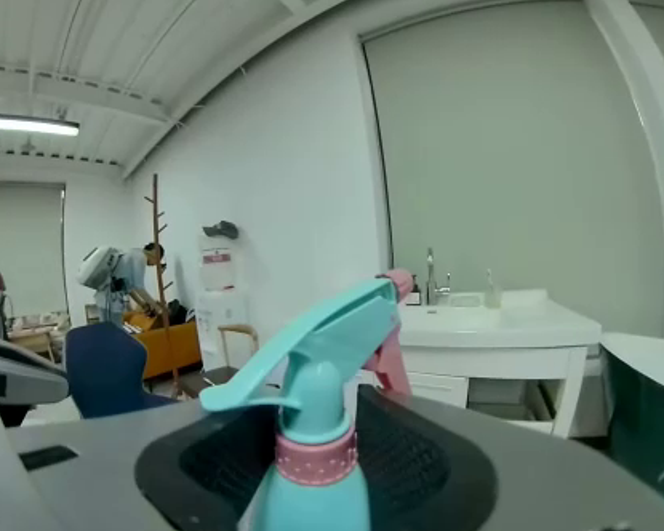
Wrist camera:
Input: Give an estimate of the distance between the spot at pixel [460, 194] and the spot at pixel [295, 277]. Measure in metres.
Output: 1.065m
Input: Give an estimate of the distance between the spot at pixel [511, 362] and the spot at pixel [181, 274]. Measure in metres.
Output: 2.663m
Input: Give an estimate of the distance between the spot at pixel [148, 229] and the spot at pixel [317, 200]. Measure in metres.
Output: 2.656m
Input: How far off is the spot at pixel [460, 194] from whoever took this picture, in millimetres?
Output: That's 1156mm.
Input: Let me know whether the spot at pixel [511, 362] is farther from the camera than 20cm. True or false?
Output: True.
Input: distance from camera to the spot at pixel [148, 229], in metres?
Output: The spot at pixel [148, 229] sits about 2.686m away.
